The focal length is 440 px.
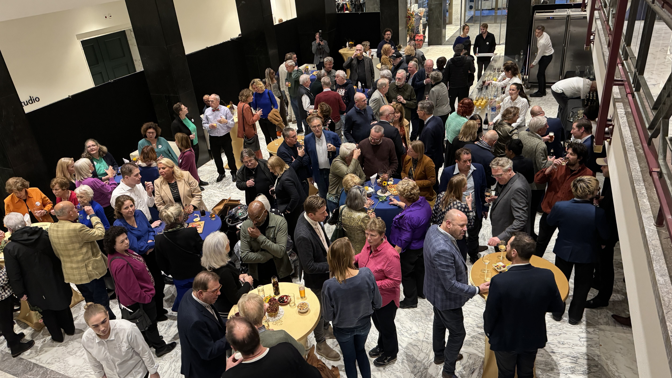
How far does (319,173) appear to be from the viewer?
6379 mm

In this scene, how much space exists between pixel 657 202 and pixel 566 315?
345 cm

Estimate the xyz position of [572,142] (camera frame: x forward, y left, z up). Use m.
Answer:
(4.91, -2.62, 0.52)

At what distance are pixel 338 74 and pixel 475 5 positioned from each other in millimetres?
12170

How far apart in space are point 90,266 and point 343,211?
278 cm

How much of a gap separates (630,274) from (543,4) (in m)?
11.5

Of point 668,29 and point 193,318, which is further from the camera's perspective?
point 193,318

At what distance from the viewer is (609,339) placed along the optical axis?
4379 millimetres

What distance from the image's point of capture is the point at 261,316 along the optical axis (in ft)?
10.5

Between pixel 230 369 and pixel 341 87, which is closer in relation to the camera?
pixel 230 369

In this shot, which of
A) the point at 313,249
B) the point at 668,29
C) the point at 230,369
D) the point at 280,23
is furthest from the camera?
the point at 280,23

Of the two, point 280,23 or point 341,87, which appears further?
point 280,23

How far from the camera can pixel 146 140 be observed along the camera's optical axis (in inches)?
267

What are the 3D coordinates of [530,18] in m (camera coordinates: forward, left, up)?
(11.77, -5.16, 4.54)

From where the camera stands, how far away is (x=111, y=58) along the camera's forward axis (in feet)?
40.2

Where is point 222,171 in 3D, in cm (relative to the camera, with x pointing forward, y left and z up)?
(854, 218, 34)

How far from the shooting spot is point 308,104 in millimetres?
9008

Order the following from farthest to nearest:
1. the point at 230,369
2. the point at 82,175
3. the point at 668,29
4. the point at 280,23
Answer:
1. the point at 280,23
2. the point at 82,175
3. the point at 230,369
4. the point at 668,29

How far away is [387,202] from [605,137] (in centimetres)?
277

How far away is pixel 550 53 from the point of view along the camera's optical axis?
10.7 meters

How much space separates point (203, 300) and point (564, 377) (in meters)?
3.28

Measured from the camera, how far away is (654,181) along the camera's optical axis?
1725 mm

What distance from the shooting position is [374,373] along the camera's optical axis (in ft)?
14.0
